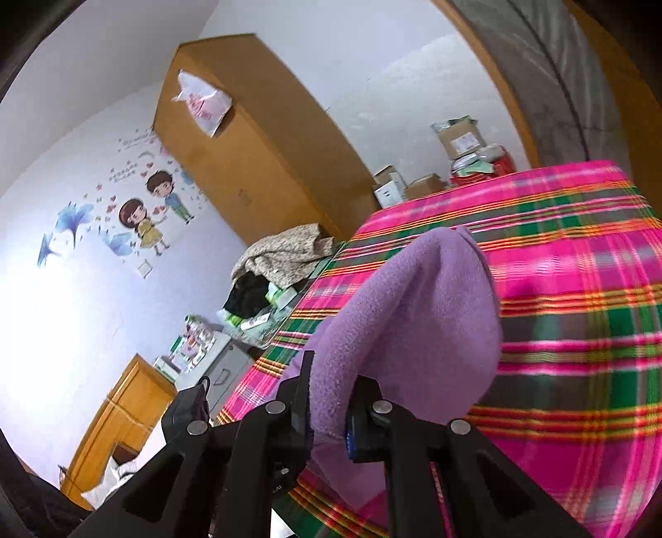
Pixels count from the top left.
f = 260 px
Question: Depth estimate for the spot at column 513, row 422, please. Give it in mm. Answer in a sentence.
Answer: The spot at column 513, row 422 appears at a camera distance of 161 mm.

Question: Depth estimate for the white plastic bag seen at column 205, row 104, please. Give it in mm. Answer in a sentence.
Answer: The white plastic bag seen at column 205, row 104 appears at a camera distance of 821 mm.

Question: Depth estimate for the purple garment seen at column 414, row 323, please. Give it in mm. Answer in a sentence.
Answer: The purple garment seen at column 414, row 323 appears at a camera distance of 129 mm.

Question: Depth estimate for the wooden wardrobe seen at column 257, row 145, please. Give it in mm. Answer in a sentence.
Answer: The wooden wardrobe seen at column 257, row 145 appears at a camera distance of 1028 mm.

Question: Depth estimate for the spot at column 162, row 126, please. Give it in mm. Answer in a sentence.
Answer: The spot at column 162, row 126 appears at a camera distance of 1169 mm.

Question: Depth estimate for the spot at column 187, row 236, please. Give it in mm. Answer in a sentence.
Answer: The spot at column 187, row 236 appears at a camera distance of 1499 mm.

